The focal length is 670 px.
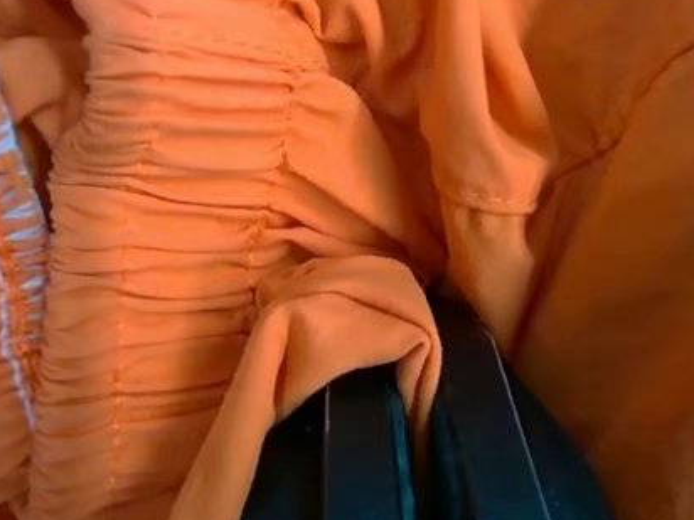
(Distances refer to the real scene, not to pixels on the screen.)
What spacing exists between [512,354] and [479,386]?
0.065ft

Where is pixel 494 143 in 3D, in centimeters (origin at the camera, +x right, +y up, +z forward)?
(1.7, 1.4, 7.8)

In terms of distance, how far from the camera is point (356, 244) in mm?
87

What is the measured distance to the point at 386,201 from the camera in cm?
8.6

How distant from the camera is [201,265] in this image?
7.8cm

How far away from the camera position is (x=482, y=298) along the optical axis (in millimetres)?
83

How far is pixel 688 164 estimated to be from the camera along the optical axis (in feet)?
0.225

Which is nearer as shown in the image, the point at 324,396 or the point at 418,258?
the point at 324,396

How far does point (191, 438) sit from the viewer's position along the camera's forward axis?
7.8 cm

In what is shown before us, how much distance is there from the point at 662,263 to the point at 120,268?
2.30 inches

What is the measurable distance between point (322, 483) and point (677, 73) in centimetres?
5.7

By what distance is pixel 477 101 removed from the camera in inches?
3.04

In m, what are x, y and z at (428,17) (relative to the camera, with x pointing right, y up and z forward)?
(0.010, 0.030, 0.081)

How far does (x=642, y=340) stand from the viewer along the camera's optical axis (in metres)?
0.072

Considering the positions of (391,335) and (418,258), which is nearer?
(391,335)

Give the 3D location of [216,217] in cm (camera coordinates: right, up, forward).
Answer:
(-1.5, 0.5, 7.8)

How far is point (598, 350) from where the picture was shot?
2.98 inches

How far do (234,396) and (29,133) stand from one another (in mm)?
39

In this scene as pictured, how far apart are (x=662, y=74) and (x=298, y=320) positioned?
1.94 inches
